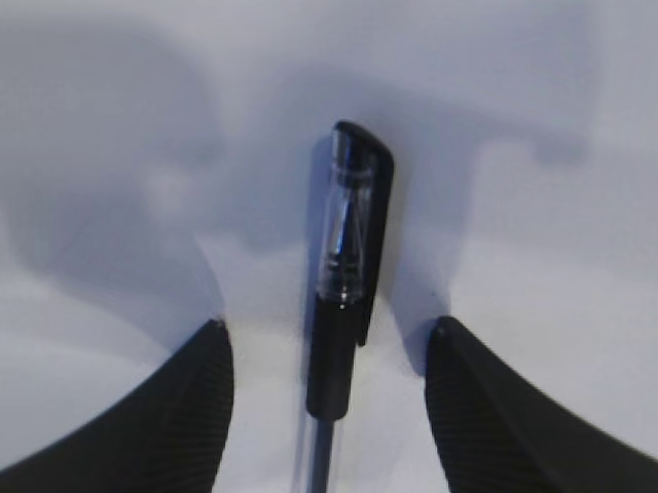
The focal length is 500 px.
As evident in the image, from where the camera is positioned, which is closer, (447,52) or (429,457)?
(447,52)

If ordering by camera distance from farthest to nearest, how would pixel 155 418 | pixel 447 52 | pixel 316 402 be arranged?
1. pixel 316 402
2. pixel 447 52
3. pixel 155 418

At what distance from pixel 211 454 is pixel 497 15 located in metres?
0.10

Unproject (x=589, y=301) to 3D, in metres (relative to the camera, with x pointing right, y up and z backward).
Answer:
(0.061, -0.018, -0.120)

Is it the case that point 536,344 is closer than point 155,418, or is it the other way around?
point 155,418

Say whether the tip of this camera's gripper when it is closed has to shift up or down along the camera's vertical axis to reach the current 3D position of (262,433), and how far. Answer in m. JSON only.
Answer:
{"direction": "down", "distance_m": 0.028}

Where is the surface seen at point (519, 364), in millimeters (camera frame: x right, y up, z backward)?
(46, -34, -125)

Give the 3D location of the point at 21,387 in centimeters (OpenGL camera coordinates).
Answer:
(-7.4, -3.9, -12.1)

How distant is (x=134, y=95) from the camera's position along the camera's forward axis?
0.323 ft

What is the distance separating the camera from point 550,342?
0.404ft

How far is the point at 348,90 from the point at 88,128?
0.05 m

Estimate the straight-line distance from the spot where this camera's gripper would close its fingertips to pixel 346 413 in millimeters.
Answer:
20

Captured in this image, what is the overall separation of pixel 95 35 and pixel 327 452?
0.358 ft

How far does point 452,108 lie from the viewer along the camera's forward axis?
0.10 metres

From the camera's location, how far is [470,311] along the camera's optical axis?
0.12 meters

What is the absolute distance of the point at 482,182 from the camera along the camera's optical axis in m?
0.11

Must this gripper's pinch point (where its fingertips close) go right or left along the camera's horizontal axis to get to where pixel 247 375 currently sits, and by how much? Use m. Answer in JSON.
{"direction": "left", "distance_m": 0.019}

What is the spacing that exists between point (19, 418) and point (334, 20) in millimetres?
119

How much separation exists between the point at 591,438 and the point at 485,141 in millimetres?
58

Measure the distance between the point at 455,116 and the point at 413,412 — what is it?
75 mm

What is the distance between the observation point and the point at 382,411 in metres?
0.13

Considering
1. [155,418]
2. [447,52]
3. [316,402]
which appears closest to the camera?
[155,418]

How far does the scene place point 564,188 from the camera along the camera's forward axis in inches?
4.29

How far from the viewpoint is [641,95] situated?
0.337 ft

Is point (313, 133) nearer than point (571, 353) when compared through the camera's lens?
Yes

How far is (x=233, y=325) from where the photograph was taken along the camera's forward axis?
118 millimetres

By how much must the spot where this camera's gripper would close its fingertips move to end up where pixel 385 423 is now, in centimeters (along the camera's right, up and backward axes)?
(1.5, -2.5, -0.9)
